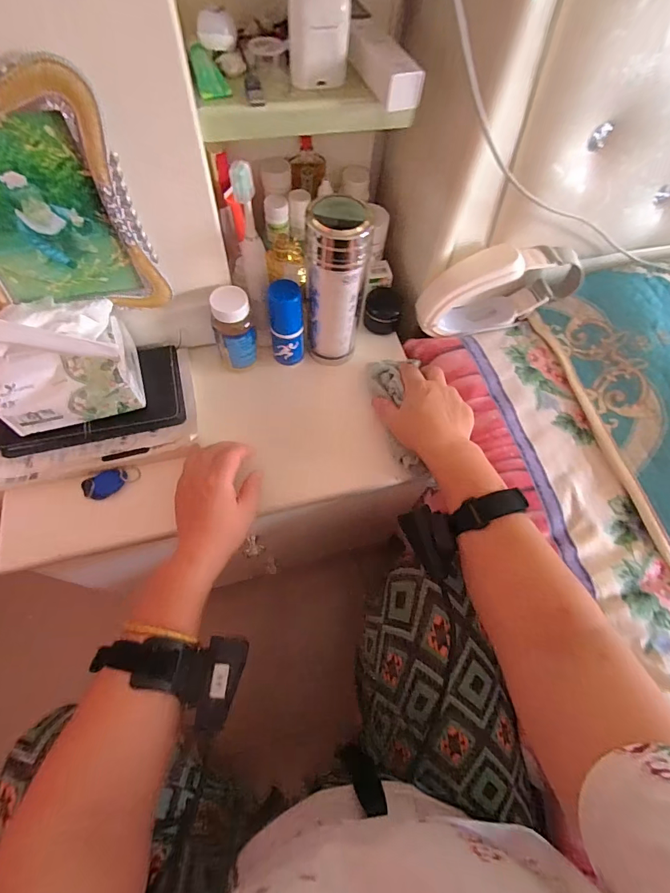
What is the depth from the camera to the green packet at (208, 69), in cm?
33.0
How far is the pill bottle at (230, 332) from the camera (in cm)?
45.7
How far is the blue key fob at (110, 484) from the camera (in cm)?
42.5
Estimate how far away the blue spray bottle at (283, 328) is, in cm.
46.3
